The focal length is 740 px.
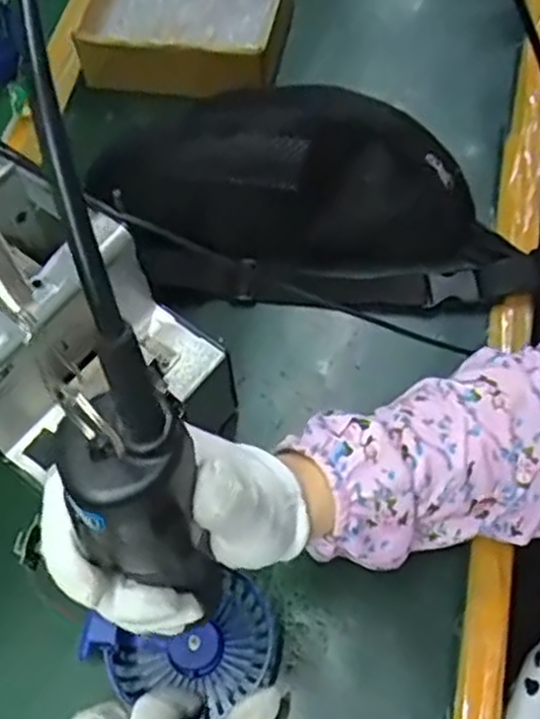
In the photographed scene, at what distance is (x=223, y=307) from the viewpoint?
520 millimetres

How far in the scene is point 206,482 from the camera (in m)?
0.221

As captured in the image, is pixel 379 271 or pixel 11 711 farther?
pixel 379 271

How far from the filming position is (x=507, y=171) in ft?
1.821

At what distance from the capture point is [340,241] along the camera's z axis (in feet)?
1.696

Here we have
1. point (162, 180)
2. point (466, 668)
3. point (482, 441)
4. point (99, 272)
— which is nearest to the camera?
point (99, 272)

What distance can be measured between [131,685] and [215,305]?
10.05 inches

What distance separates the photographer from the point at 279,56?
1.975 ft

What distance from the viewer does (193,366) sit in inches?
16.10

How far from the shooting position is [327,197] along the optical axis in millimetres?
509

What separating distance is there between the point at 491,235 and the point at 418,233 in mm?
51

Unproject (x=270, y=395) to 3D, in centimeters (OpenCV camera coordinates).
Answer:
(0.1, 2.4, 48.4)

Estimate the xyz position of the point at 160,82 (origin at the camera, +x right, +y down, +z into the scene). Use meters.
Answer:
(-0.085, -0.215, 0.588)

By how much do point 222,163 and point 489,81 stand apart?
9.08 inches

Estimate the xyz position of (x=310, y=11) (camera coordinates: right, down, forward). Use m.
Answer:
(0.034, -0.290, 0.638)

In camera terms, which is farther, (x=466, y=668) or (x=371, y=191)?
(x=371, y=191)

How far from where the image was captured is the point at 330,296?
52.6cm

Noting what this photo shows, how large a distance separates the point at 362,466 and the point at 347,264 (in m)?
0.223

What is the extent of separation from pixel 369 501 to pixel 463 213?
259mm

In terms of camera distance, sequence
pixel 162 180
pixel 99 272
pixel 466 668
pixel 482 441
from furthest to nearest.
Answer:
pixel 162 180 → pixel 466 668 → pixel 482 441 → pixel 99 272

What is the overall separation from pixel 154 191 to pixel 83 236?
0.349m

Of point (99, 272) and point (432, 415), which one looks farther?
point (432, 415)

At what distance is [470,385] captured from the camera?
380mm
